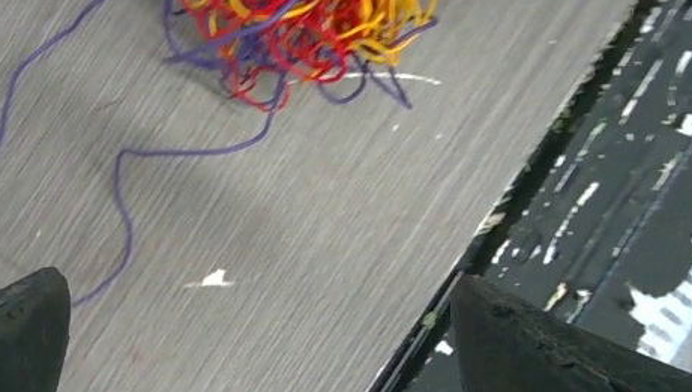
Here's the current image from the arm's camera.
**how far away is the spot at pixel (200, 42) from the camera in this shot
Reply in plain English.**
Looks like 0.289 m.

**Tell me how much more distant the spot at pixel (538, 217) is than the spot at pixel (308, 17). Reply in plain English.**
Something like 0.115 m.

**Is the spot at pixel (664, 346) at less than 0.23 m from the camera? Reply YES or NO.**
NO

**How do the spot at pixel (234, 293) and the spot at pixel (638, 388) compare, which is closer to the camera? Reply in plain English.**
The spot at pixel (638, 388) is the nearer one.

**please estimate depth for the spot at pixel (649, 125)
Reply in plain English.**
Its depth is about 0.364 m.

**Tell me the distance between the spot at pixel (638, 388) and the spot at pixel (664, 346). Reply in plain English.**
That's roughly 0.333 m.

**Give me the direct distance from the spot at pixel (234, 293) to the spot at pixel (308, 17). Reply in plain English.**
Somewhere around 0.139 m.

